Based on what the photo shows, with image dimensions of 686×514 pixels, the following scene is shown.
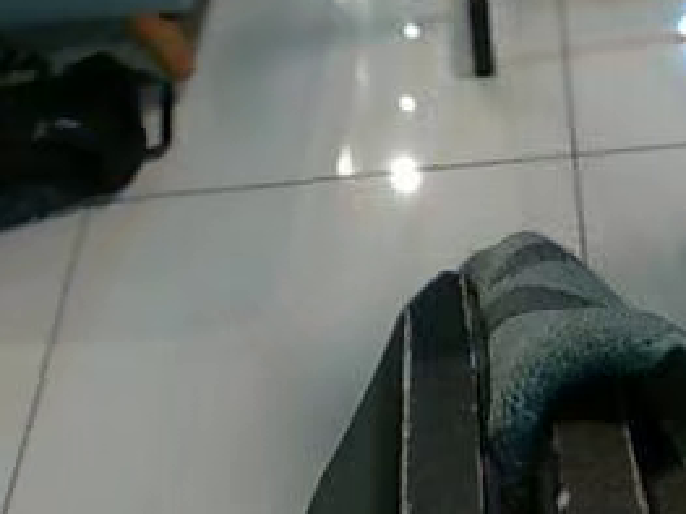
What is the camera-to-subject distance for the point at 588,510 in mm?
71

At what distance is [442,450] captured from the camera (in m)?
0.08

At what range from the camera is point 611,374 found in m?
0.08

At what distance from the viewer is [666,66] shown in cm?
108.7

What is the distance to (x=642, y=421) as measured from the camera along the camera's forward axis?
8.0cm

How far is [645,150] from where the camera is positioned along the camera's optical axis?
1031mm

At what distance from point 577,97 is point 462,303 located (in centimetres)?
103.8

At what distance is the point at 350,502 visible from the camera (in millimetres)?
78

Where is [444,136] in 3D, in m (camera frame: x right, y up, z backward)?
(0.107, 0.126, -1.101)

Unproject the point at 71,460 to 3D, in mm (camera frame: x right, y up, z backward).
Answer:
(-239, -179, -973)

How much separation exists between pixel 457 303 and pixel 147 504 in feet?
2.89

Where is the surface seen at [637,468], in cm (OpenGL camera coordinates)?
(2.1, -1.5, -7.5)

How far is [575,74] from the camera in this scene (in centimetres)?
111.2

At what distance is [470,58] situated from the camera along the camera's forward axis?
1.16m
